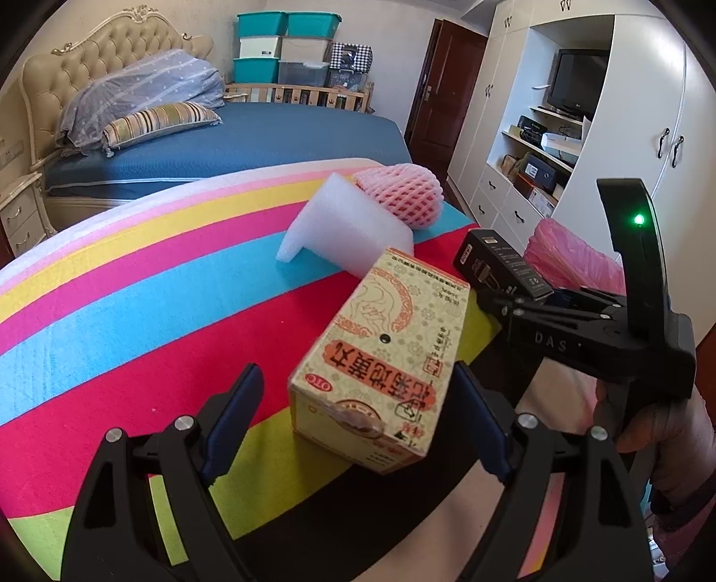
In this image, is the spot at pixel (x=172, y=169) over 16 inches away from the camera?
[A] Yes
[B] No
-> A
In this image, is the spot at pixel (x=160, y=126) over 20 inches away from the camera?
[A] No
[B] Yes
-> B
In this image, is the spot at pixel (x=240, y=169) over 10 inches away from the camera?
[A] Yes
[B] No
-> A
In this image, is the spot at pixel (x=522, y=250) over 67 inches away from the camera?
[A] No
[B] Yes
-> A
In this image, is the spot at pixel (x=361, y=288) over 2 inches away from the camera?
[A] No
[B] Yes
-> B
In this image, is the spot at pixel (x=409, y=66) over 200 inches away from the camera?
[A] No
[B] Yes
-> A
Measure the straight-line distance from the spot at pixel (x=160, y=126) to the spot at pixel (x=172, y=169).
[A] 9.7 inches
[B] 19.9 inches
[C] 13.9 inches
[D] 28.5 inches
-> C
